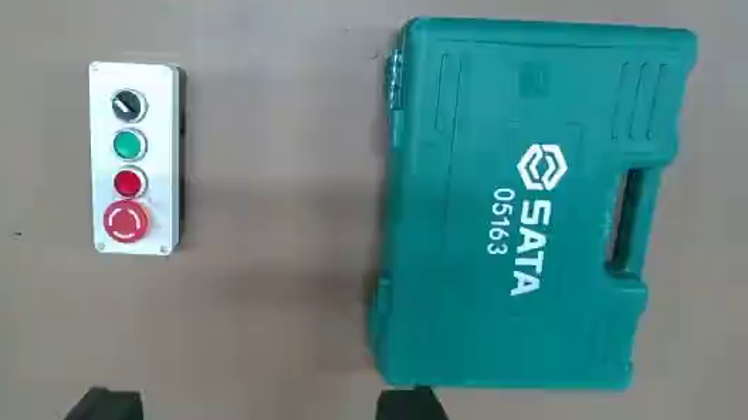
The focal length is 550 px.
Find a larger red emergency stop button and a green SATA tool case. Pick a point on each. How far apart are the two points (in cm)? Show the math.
Larger red emergency stop button: at (125, 216), depth ≈ 48.1 cm
Green SATA tool case: at (531, 145), depth ≈ 47.9 cm
Gap in the image plane ≈ 36.1 cm
Depth gap = 48.1 - 47.9 = 0.2 cm
Distance = √(gap in the image plane² + depth gap²) = √(36.1² + 0.2²) = 36.1 cm
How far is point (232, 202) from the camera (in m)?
0.561
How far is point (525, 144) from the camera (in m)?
0.479
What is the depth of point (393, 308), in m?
0.515
